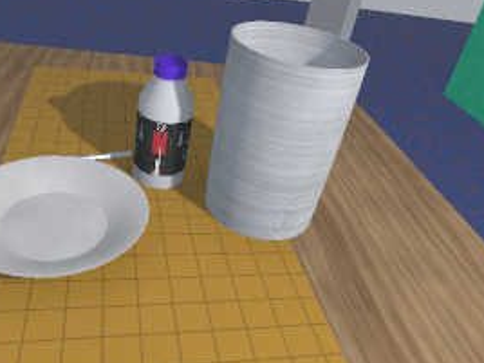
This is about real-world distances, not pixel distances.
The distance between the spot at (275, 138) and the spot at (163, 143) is 11.8 centimetres.
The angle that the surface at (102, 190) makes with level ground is 29°.
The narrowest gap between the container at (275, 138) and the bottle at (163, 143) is 2.5 centimetres.
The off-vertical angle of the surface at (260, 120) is 1°.
